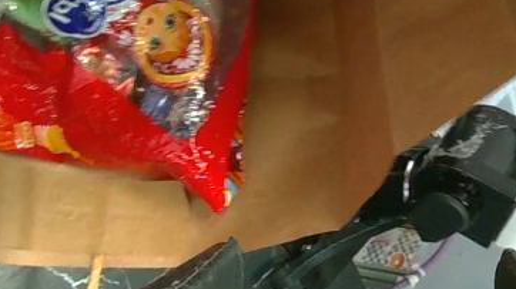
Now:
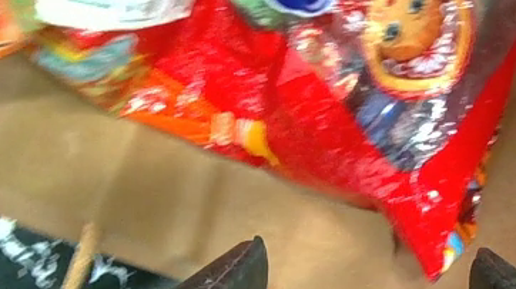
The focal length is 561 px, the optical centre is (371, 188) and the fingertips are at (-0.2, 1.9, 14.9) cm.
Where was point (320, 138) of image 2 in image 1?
[114, 128]
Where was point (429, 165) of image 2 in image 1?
[201, 133]
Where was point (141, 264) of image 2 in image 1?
out of view
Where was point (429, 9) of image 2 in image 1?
[179, 24]
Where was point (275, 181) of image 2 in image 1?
[79, 171]
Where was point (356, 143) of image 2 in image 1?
[144, 125]
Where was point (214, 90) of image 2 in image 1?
[12, 104]
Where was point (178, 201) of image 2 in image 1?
[0, 200]
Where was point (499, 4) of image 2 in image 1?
[228, 16]
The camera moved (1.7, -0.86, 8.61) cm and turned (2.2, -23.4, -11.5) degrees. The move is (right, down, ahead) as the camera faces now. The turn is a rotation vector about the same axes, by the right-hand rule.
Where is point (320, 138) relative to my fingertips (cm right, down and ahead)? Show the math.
Match in image 1: (114, 128)
Lens distortion: small
With the camera's turn undone = (114, 128) rotated by (-2.2, 23.4, 11.5) degrees = (371, 131)
Disparity in x = 371 - 320 = 51 px
Pixels from centre = 371 - 371 = 0 px
Depth = (focal length × move right - pixels from centre × move ahead) / disparity = (561 × 1.7 - 0 × 8.61) / 51 = (953.7 - 0) / 51 = 953.7 / 51 = 18.7 cm
Right of the camera = (x - centre x) × depth / focal length = (320 - 371) × 18.7 / 561 = -1.7 cm
Down from the camera = (y - centre y) × depth / focal length = (138 - 188) × 18.7 / 561 = -1.7 cm
From the fingertips = (right, down, depth) - fingertips = (-1.7, -1.7, 18.7) - (-0.2, 1.9, 14.9) = (-1.5, -3.6, 3.8) cm
If I closed now, would that point be between the fingertips? no
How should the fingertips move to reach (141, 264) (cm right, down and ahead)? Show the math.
Match in image 1: out of view, so can't triangulate
Depth ≈ 19.3 cm
Right of the camera = (x - centre x) × depth / focal length = (141 - 371) × 19.3 / 561 = -7.9 cm
Down from the camera = (y - centre y) × depth / focal length = (264 - 188) × 19.3 / 561 = 2.6 cm
From the fingertips = (right, down, depth) - fingertips = (-7.9, 2.6, 19.3) - (-0.2, 1.9, 14.9) = (-7.7, 0.7, 4.4) cm
If I closed now, would that point be between the fingertips? no
